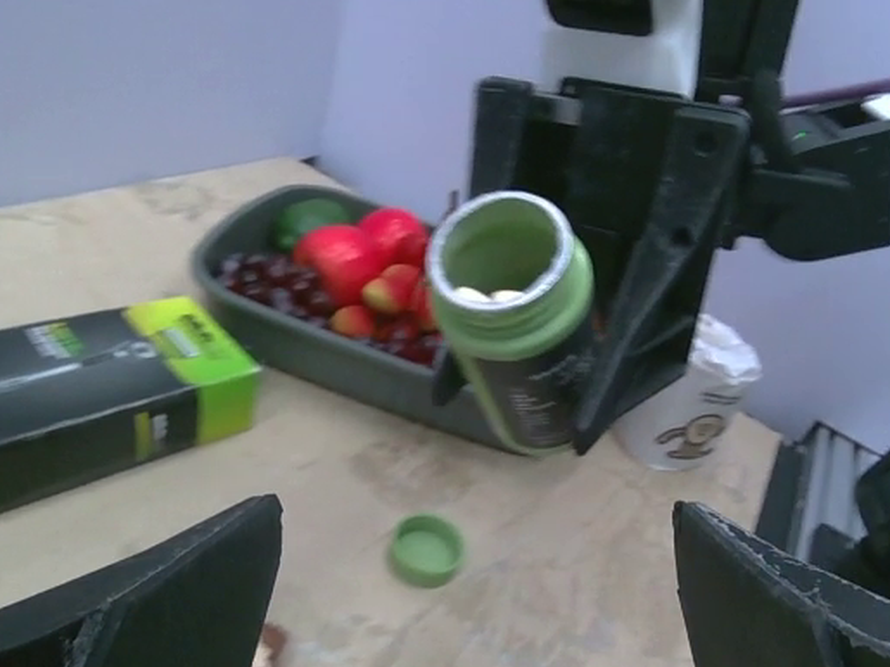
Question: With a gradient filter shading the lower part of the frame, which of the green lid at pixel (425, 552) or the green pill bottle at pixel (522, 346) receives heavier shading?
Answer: The green lid.

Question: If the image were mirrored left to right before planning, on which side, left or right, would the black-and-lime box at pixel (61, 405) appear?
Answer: Right.

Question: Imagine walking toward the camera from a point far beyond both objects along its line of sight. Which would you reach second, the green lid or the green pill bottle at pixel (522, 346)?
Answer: The green pill bottle.

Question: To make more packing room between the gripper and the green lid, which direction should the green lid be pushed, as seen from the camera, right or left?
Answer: Left.

